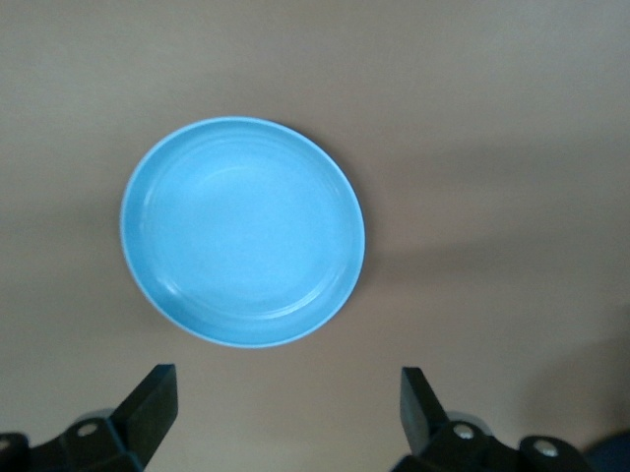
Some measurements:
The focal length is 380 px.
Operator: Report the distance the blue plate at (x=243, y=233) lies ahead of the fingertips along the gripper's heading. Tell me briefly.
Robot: Around 16.9 cm forward.
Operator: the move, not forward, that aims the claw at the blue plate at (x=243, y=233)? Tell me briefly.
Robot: About 5.1 cm left and 4.4 cm up.
